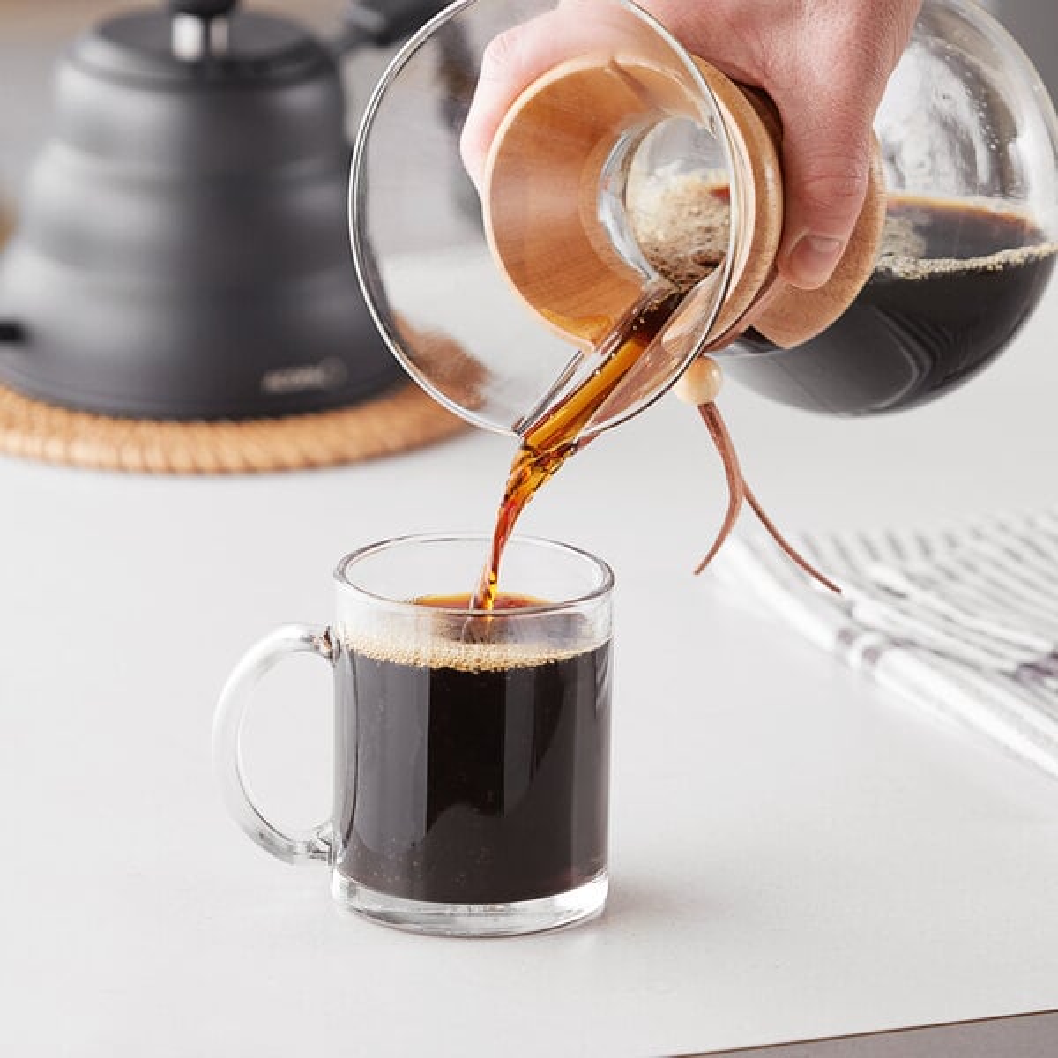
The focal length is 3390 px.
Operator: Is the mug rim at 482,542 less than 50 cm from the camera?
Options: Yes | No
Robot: No
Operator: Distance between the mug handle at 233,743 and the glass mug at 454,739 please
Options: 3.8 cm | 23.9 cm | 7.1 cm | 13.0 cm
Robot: 7.1 cm
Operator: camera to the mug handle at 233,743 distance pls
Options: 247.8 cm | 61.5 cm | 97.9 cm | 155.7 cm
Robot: 97.9 cm
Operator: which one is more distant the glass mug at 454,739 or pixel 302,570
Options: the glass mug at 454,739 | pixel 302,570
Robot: pixel 302,570
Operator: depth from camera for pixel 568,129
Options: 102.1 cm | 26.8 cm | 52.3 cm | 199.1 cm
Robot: 102.1 cm
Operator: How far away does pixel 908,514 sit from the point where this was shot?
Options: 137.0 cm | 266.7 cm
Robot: 137.0 cm
